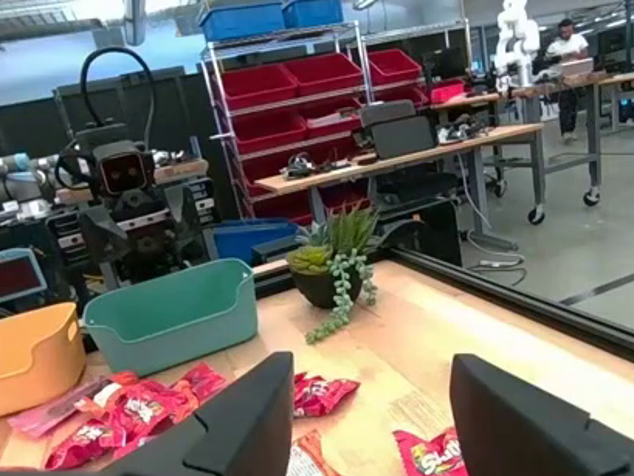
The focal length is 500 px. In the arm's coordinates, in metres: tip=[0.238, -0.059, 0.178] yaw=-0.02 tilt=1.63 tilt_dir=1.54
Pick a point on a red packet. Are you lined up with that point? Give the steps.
Red packet: pixel (430, 458)
Spot straight below the gripper: below the image
Gap right in the image: about 0.018 m
Gap up in the image: about 0.187 m
Image right, in the arm's axes = (cos(yaw), sin(yaw)) = (cos(-0.02), sin(-0.02)) = (1.000, -0.020)
Image up, in the arm's axes = (-sin(yaw), cos(yaw)) = (0.020, 1.000)
Move = gap right * image right + gap up * image up = 0.018 * (1.000, -0.020) + 0.187 * (0.020, 1.000) = (0.022, 0.187) m
New position = tip + move = (0.238, -0.059) + (0.022, 0.187) = (0.260, 0.128) m
Distance to move = sqrt(0.022^2 + 0.187^2) = 0.188 m
Lined up (within 0.02 m)? 0.188 >= 0.02, so no
